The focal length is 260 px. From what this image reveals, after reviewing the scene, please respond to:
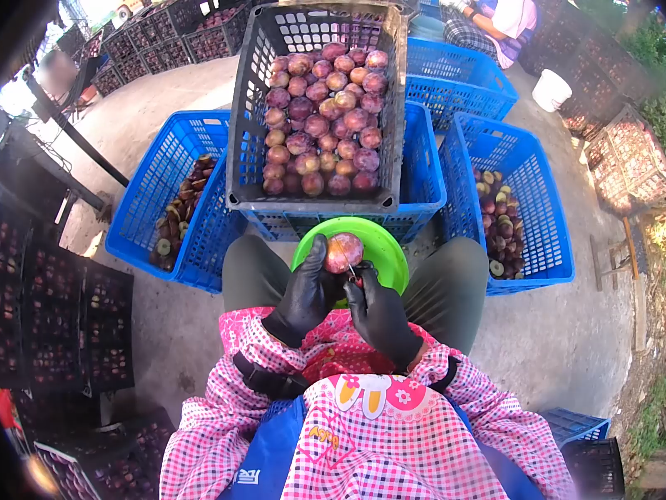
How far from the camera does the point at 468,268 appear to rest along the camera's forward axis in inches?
16.48

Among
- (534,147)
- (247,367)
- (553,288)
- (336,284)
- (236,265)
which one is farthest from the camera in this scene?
(553,288)

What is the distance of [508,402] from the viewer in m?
0.258

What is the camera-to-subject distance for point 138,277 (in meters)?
0.857

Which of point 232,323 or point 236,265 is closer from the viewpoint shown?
point 232,323

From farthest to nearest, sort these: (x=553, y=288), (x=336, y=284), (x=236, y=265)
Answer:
(x=553, y=288), (x=236, y=265), (x=336, y=284)

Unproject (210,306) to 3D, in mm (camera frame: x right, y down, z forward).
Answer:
(-441, 197, 827)

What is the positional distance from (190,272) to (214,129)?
570 mm

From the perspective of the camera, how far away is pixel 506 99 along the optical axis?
0.721 m

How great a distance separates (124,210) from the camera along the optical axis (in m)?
0.643

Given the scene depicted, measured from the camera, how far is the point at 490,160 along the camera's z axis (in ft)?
2.652

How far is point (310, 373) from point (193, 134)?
0.934 metres

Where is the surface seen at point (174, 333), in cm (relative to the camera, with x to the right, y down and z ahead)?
(-60.6, 30.5, 79.4)

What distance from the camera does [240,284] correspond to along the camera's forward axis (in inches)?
19.37

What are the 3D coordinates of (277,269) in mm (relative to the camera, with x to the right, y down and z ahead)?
(-115, 39, 517)

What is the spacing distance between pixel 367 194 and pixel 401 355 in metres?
0.412

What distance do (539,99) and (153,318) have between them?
235.5 centimetres

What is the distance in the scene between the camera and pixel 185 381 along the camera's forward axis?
730mm

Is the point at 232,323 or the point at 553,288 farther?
the point at 553,288

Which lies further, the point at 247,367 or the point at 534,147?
the point at 534,147

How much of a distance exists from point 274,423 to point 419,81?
3.244 feet

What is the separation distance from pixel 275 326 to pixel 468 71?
136.0 cm

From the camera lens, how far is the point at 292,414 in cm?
23.7
